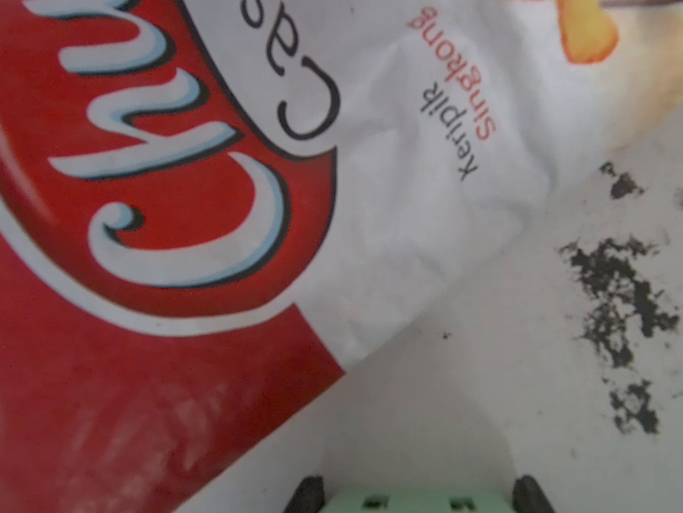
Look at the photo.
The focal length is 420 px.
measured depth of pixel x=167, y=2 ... 4.2 in.
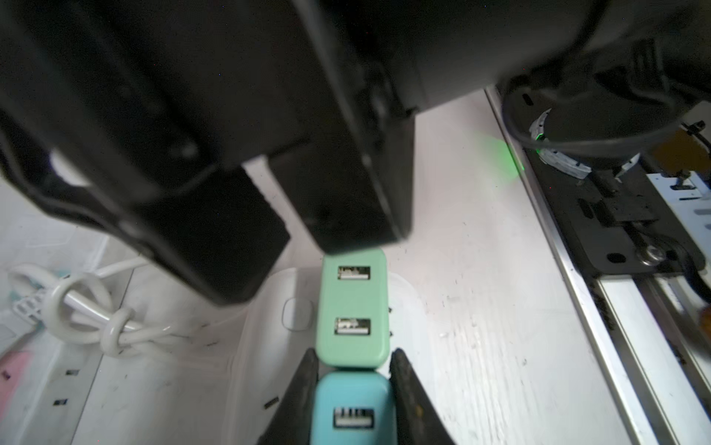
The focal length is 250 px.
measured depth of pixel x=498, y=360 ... 5.7 in.
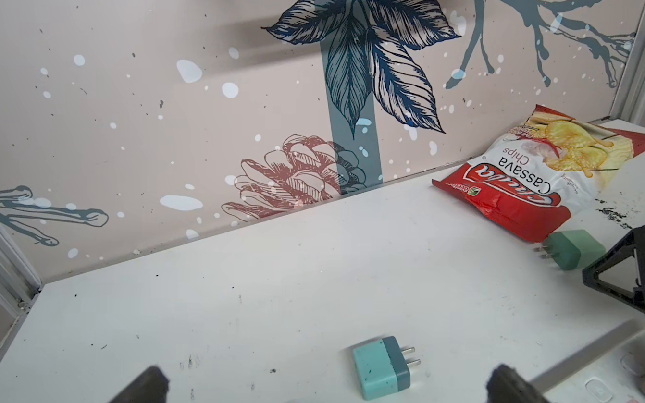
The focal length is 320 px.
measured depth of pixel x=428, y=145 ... 25.2 in.
